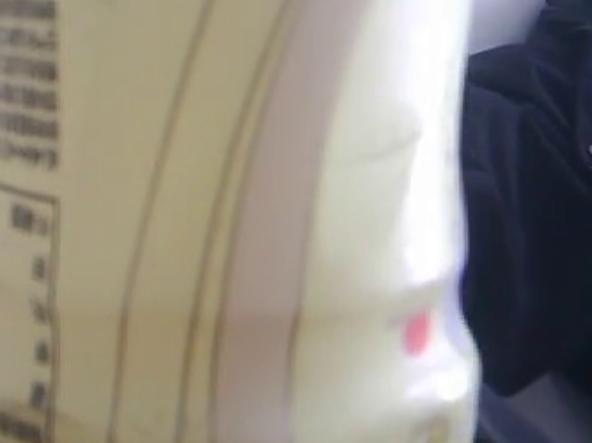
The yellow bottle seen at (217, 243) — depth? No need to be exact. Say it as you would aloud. three inches
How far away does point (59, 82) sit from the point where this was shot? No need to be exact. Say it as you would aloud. three inches
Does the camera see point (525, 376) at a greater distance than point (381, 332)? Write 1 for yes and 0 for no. 1
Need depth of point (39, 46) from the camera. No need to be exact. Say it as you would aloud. three inches
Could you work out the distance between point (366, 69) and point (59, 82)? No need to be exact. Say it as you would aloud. one inch
